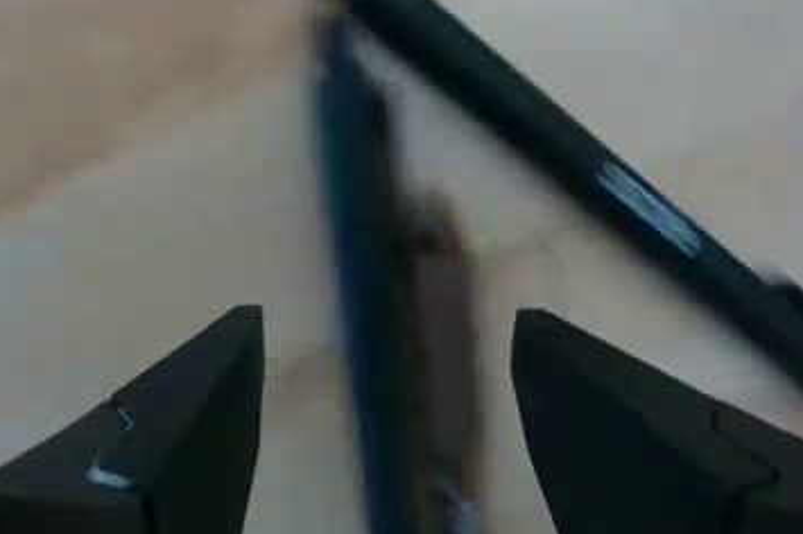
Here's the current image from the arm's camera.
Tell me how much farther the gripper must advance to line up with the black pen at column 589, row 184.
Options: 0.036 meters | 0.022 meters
0.022 meters
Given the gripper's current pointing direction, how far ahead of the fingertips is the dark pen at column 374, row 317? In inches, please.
0.5 inches
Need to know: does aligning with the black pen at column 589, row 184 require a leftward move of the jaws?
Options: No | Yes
No
